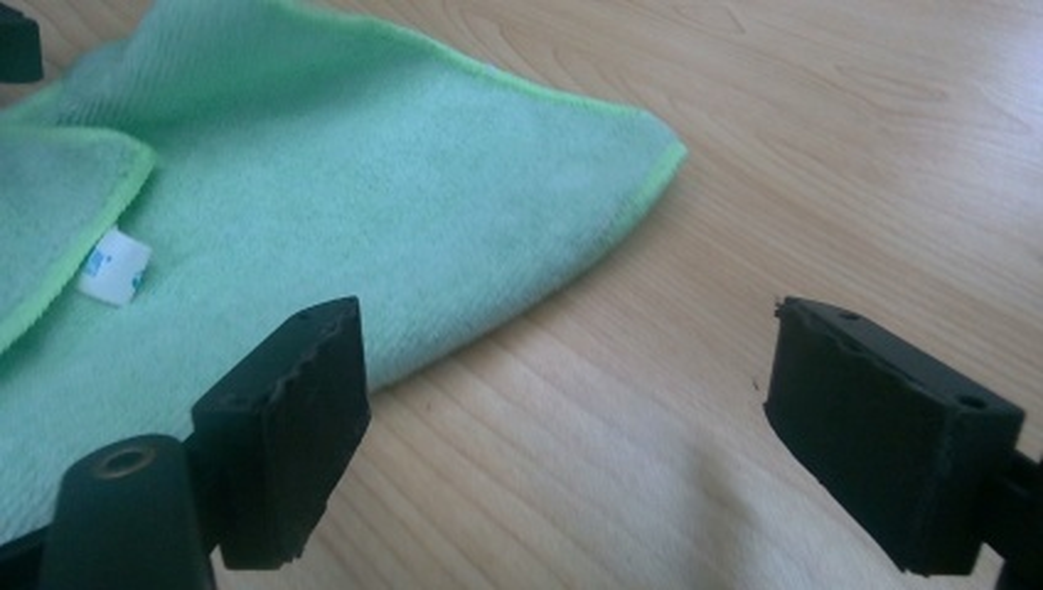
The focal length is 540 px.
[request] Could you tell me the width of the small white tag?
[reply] 17 mm
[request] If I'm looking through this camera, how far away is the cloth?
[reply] 179 mm
